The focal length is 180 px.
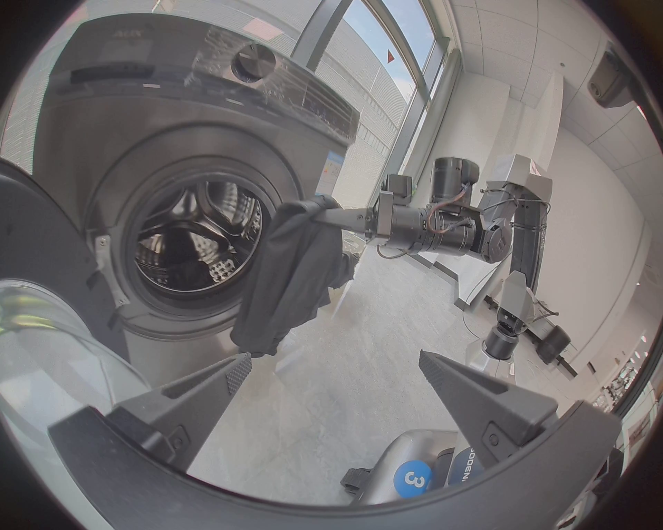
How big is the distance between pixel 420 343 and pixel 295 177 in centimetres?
112.1

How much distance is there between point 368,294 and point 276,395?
2.979ft

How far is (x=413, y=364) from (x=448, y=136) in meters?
2.499

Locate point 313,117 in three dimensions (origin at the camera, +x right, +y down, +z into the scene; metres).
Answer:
(-0.034, -0.277, 0.277)

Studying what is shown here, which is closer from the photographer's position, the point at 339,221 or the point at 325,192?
the point at 339,221

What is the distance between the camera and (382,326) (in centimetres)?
101.9

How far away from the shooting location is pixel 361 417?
53.4 cm

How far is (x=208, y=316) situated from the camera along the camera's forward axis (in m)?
0.374

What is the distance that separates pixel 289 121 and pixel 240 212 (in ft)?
1.474

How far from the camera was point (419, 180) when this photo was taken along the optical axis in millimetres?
2054

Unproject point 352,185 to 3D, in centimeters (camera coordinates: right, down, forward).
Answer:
(21.1, -79.2, 170.0)

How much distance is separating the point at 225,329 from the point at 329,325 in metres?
0.558

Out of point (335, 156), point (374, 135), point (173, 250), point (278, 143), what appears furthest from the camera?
point (374, 135)

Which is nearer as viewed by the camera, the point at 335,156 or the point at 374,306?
the point at 335,156

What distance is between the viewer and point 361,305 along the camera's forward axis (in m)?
1.131

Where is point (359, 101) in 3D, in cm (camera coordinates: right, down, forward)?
(22.1, -127.1, 108.6)

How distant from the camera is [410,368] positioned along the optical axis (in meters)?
0.800

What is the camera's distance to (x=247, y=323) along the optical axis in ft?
0.763

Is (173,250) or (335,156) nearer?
(335,156)

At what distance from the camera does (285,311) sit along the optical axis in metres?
0.232

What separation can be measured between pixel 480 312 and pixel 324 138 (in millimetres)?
2412

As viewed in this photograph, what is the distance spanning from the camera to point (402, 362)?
2.701 feet

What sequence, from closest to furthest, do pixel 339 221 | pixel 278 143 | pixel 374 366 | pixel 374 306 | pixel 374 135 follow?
pixel 339 221, pixel 278 143, pixel 374 366, pixel 374 306, pixel 374 135
